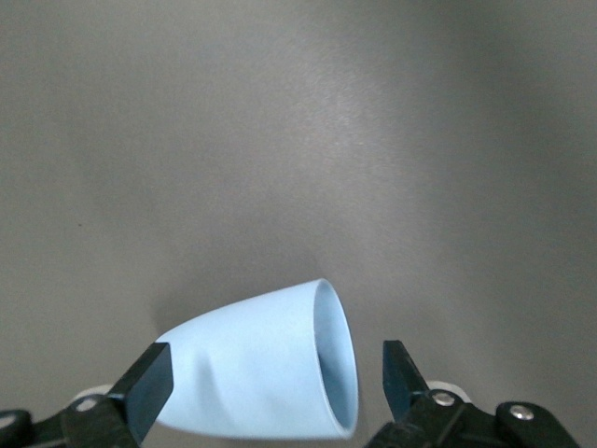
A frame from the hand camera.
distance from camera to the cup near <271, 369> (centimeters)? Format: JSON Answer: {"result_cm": 16.0}
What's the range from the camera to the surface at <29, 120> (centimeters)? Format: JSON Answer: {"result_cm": 28.3}
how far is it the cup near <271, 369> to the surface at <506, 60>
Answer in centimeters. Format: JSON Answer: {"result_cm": 22.7}
